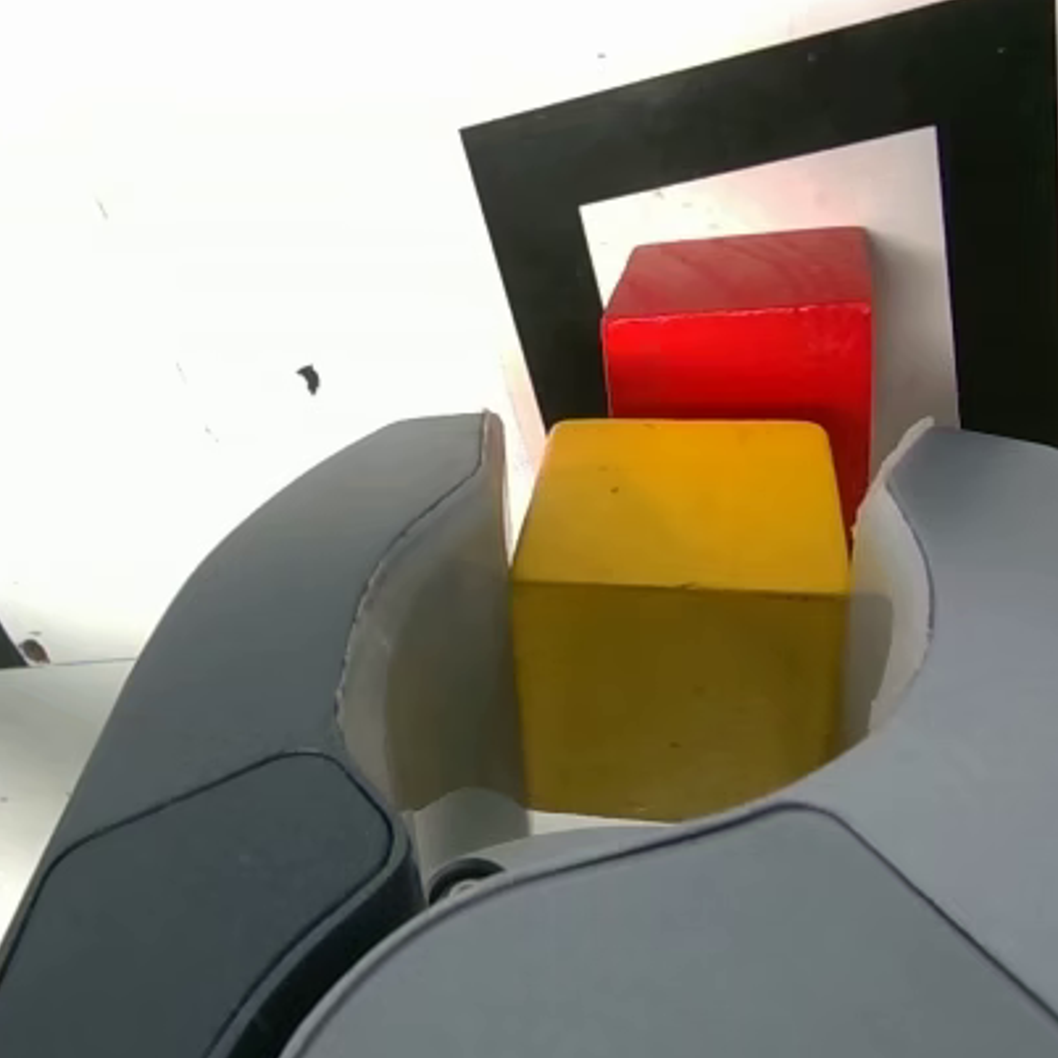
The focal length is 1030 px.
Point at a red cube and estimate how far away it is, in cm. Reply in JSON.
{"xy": [740, 351], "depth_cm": 15.6}
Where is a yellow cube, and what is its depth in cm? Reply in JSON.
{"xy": [677, 601], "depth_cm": 11.7}
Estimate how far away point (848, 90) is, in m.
0.17
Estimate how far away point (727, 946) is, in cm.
5.6
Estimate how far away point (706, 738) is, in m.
0.12
